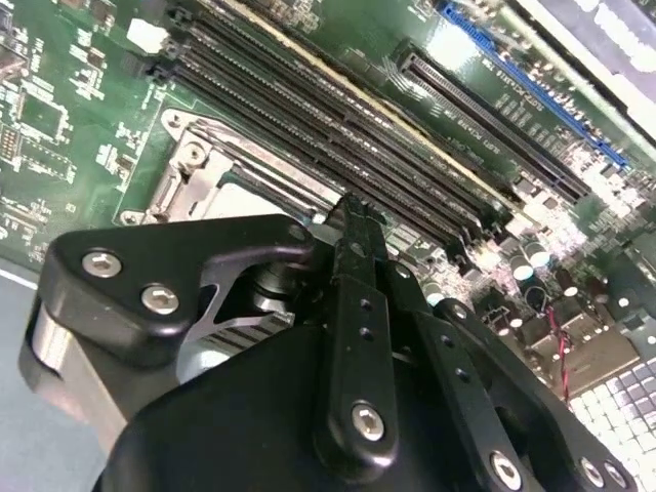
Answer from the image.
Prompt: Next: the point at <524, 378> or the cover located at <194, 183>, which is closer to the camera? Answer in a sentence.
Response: The point at <524, 378> is the nearer one.

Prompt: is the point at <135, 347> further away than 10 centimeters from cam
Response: no

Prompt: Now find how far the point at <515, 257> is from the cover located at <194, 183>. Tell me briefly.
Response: 14.5 centimeters or so.

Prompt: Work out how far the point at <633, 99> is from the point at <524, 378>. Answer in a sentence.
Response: It's about 6.5 centimeters.

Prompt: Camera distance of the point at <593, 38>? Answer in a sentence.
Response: Its depth is about 7.2 centimeters.

